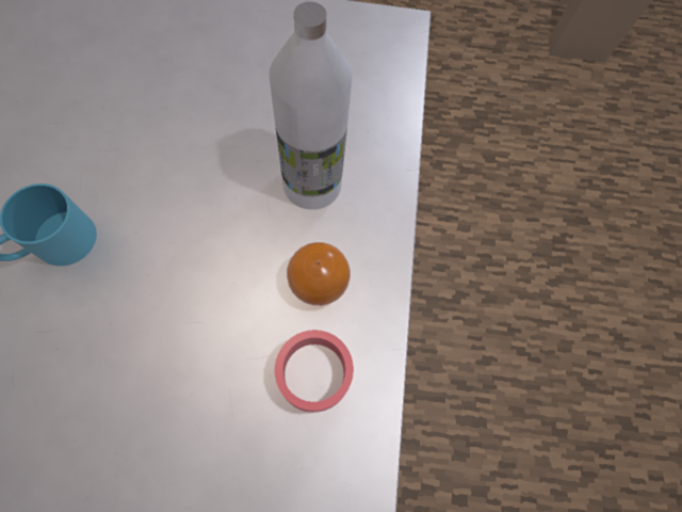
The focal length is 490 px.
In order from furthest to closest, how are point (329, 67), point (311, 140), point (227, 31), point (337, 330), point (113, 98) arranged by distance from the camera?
1. point (227, 31)
2. point (113, 98)
3. point (337, 330)
4. point (311, 140)
5. point (329, 67)

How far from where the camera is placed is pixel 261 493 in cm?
58.1

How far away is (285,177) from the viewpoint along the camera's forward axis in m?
0.666

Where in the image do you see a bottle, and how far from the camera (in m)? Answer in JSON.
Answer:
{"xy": [310, 110], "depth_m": 0.501}

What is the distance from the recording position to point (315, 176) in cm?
62.7

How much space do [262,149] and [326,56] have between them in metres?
0.299

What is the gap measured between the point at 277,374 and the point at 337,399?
0.077 m

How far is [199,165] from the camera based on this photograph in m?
0.733

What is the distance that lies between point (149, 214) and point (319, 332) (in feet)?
1.007

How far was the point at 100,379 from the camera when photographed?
618mm

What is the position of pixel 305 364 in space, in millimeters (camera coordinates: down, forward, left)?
(141, 637, 47)

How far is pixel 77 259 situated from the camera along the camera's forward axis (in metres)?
0.666

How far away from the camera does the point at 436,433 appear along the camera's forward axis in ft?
4.330

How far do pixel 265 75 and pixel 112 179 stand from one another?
0.961ft

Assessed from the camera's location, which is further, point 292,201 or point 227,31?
point 227,31

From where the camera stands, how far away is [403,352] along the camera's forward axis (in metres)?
0.649

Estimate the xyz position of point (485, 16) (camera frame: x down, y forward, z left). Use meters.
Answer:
(-0.914, 1.863, -0.552)

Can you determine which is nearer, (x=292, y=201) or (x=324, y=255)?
(x=324, y=255)
